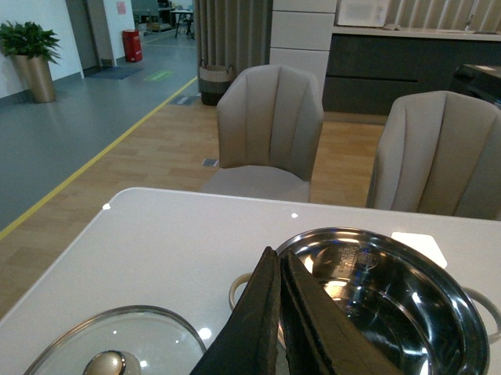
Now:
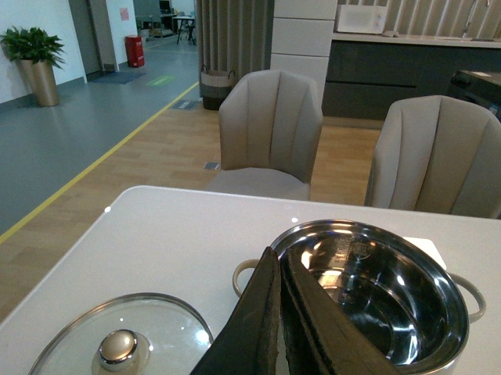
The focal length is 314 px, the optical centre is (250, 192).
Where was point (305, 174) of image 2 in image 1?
[305, 172]
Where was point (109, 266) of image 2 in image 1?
[100, 275]
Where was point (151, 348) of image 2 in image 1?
[143, 367]
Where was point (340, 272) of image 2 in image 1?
[345, 282]
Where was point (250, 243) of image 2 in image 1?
[249, 249]
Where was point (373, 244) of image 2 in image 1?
[383, 255]
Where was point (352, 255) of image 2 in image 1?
[357, 265]
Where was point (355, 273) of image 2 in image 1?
[362, 284]
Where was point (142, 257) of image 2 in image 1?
[135, 265]
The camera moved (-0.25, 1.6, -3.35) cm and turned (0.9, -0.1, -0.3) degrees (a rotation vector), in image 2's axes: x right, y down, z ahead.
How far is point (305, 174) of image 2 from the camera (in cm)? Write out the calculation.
Match in image 1: (305, 172)
Lens distortion: small
With the camera's turn undone = (305, 172) rotated by (-0.9, 0.1, 0.3) degrees = (306, 177)
Shift in y = 177 − 174 = 3 px, too small to triangulate
Depth by eye ≈ 147.3 cm
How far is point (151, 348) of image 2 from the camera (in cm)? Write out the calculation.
Match in image 1: (143, 367)
Lens distortion: small
With the camera's turn undone = (143, 367) rotated by (-0.9, 0.1, 0.3) degrees = (142, 373)
Shift in y = 373 − 348 = 25 px
Pixels from centre = 373 − 192 = 181 px
Depth = (focal length × move down − pixels from centre × move ahead) ÷ shift = (314 × 1.6 − 181 × (-3.35)) ÷ 25 = (502.4 − (-606.35)) ÷ 25 = 1108.75 ÷ 25 = 44.4 cm
